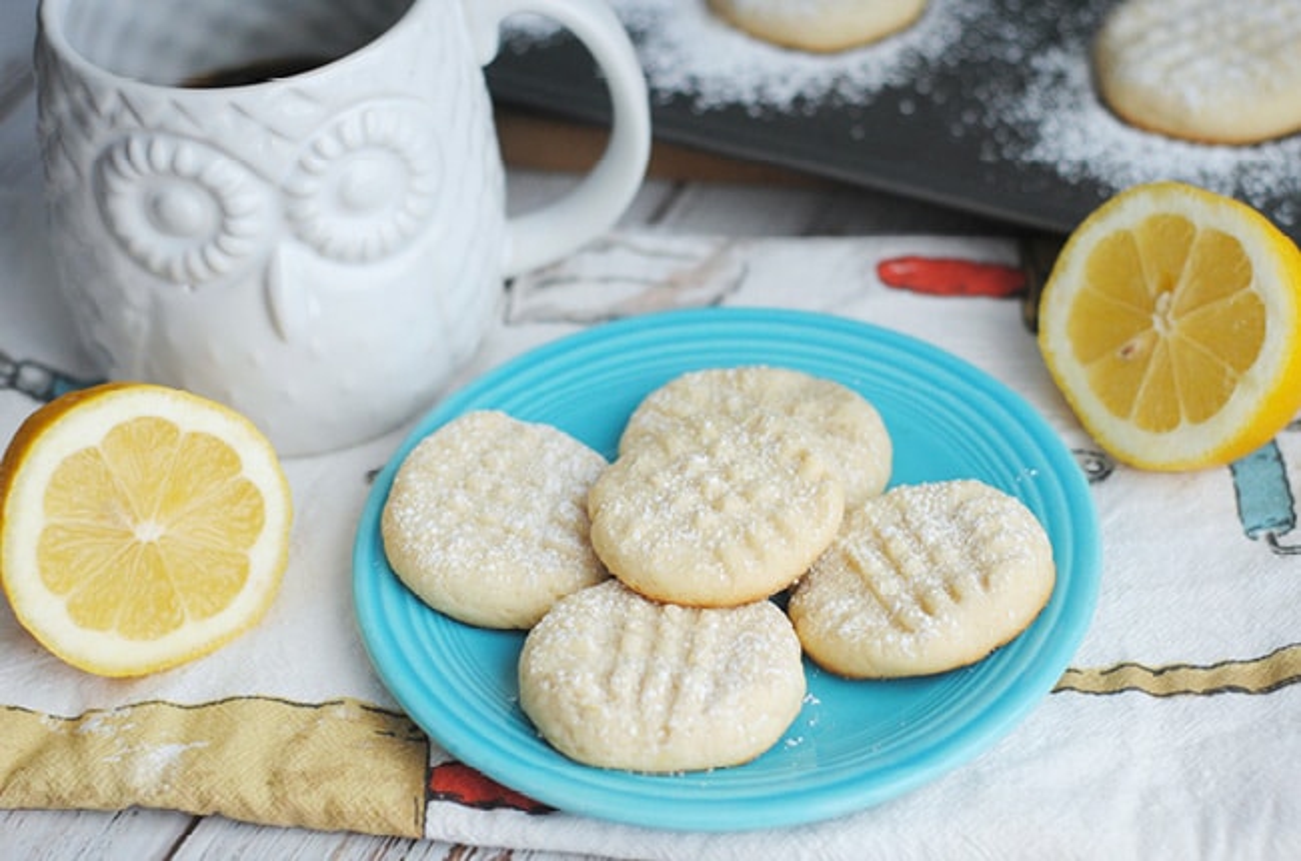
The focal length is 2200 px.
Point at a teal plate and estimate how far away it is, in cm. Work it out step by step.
Pixel: (835, 711)
Opposite edges: (367, 639), (1093, 519)
Size in the image = sqrt((1093 - 367)^2 + (639 - 519)^2) = 736 px
Physical size ≈ 16.2 cm
Distance from the camera = focal length * physical size / size in the image = 2200 * 16.2 / 736 = 48.4 cm
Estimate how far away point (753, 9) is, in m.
0.652
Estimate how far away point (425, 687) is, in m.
0.474
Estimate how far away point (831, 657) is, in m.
0.472
